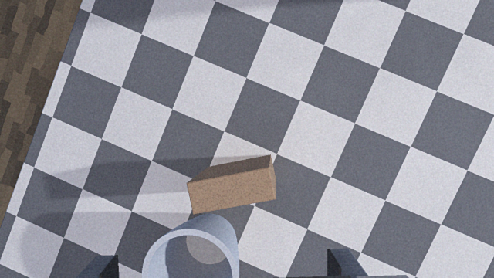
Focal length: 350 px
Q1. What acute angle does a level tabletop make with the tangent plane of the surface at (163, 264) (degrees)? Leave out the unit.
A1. 83

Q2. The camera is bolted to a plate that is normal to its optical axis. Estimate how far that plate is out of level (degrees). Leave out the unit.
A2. 6

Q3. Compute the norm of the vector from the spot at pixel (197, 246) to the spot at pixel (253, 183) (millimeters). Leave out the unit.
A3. 135

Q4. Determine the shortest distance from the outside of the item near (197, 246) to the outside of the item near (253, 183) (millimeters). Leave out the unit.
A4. 13

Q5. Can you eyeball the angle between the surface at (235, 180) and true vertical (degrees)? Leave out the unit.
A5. 90

